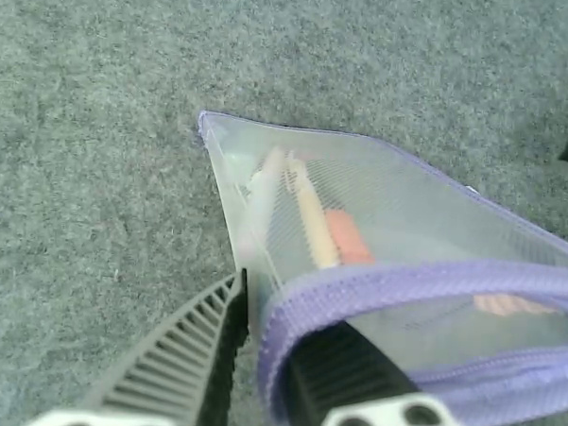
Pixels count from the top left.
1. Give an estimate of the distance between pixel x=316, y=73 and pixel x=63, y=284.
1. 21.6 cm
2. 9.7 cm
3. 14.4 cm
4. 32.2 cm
1
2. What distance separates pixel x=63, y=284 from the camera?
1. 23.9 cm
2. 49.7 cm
1
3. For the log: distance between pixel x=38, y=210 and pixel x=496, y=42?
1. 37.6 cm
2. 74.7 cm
1
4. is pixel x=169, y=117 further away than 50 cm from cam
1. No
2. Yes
1
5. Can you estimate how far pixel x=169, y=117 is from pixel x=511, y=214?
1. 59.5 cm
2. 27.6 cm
2
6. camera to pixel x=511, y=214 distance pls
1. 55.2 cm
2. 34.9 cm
2
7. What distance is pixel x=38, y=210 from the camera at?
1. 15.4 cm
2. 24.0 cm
2
